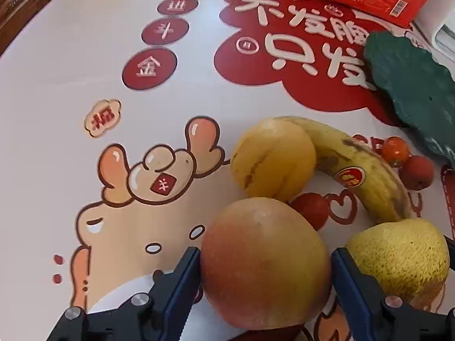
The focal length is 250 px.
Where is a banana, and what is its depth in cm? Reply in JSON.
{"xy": [344, 158], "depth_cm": 17.0}
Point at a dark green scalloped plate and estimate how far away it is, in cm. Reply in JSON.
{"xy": [428, 100], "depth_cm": 26.8}
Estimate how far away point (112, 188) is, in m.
0.15
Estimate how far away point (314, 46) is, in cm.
25.9
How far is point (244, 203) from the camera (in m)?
0.11
